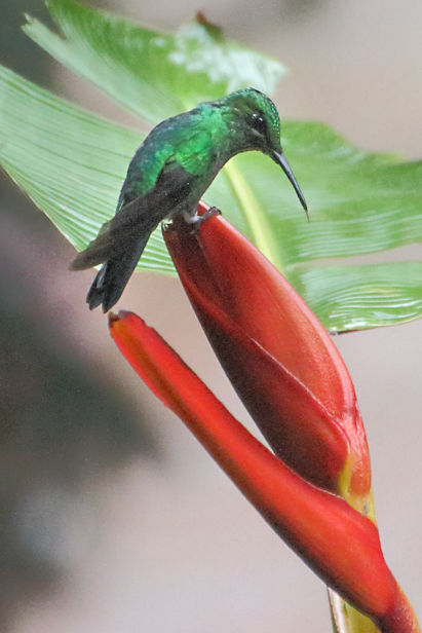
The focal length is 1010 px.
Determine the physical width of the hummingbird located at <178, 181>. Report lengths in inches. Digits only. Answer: 1
